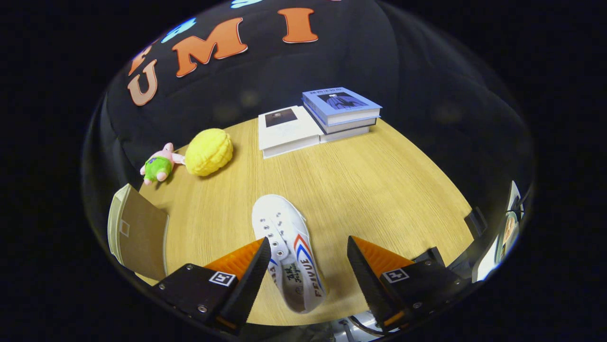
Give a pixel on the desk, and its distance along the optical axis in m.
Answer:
[370, 189], 0.294 m

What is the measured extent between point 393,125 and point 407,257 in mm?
898

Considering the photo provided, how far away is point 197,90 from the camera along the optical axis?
18.46 inches

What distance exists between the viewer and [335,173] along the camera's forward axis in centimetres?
33.8

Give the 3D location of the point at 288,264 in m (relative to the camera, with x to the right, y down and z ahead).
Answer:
(-0.025, 0.127, 0.169)

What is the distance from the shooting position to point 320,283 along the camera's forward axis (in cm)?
15.1

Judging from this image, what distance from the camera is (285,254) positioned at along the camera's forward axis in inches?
7.09

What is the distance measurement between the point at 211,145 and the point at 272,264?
13.81 inches

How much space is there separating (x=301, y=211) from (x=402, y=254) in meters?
0.204

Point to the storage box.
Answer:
(137,233)

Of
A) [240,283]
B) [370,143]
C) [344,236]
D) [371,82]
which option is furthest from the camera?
[371,82]

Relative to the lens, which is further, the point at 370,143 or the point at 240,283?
the point at 370,143

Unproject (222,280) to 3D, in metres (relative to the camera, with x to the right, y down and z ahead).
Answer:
(-0.049, 0.068, 0.059)

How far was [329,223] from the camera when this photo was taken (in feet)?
0.843

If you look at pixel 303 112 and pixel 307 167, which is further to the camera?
pixel 303 112

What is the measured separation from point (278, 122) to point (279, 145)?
0.469ft

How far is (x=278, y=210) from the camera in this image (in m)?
0.235

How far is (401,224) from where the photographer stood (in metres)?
0.229

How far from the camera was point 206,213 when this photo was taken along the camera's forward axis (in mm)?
298
